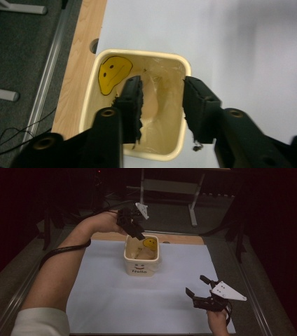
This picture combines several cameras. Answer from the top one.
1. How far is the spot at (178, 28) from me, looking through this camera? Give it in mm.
I'd estimate 408 millimetres.
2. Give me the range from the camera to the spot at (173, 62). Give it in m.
Roughly 0.247 metres.
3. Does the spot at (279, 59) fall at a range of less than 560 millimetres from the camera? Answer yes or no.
yes
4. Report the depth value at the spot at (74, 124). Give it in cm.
It's 41.5 centimetres away.
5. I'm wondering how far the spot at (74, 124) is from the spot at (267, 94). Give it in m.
Close to 0.483 metres.
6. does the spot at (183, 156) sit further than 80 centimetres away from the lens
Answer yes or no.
no
